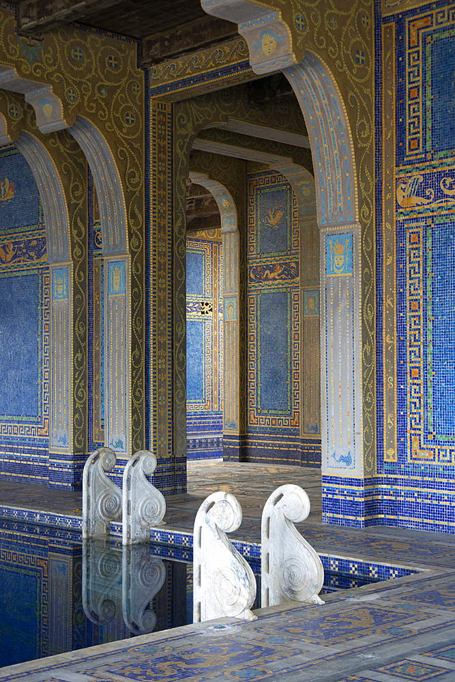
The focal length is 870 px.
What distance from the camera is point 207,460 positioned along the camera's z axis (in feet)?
45.4

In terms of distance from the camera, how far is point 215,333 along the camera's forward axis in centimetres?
1491

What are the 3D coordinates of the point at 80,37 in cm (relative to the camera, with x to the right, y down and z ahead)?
(-142, -292, 834)

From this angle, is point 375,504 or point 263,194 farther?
point 263,194

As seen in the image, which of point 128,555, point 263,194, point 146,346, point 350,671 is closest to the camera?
point 350,671

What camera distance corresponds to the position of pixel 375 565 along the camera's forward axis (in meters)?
5.49

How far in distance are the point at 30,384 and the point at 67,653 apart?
283 inches

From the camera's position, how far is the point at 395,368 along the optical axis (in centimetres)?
693

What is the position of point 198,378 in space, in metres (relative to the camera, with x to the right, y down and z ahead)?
(-0.48, 0.64, 14.60)

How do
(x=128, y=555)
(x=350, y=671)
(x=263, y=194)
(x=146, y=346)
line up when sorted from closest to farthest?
(x=350, y=671), (x=128, y=555), (x=146, y=346), (x=263, y=194)

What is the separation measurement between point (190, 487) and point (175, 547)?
318 cm

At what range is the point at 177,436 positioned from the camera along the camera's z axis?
9000 millimetres

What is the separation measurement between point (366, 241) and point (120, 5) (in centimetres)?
320

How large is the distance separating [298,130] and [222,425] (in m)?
5.93

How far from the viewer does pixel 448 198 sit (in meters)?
6.62

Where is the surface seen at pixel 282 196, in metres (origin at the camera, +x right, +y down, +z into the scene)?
(0.81, -2.11, 12.68)

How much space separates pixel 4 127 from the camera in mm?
8781

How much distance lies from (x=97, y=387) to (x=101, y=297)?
39.6 inches

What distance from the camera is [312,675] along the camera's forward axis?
3.29m

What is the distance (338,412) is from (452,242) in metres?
1.60

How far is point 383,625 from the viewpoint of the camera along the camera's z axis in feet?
13.2

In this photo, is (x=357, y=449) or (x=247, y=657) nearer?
(x=247, y=657)

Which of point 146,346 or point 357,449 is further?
point 146,346
